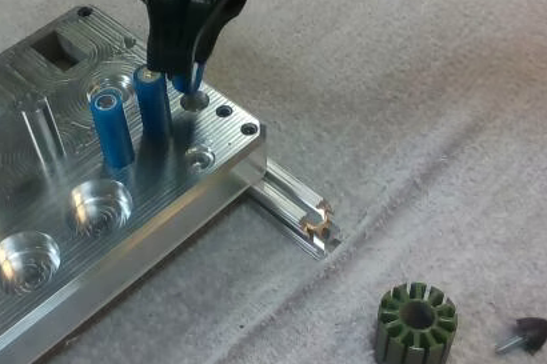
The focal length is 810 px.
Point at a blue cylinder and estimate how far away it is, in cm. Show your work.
Position in the image: (107, 104)
Edges: (103, 89), (121, 167)
Size in pixels = √((121 - 103)² + (167 - 89)²) = 80 px
Actual size ≈ 4.8 cm
Distance from the camera = focal length · actual size / size in pixels = 810 · 4.8 / 80 = 48.6 cm
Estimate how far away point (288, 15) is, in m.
0.62
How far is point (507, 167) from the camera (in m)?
0.52
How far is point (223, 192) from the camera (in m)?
0.48
